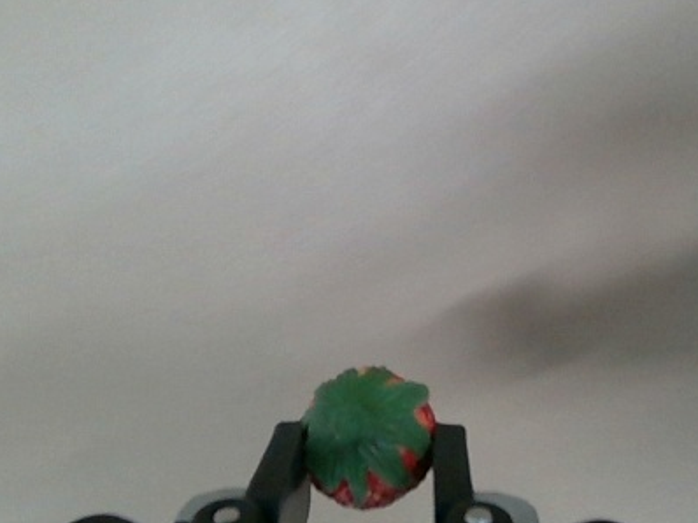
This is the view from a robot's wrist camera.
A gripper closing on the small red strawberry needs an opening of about 28 mm.
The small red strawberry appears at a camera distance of 148 mm.
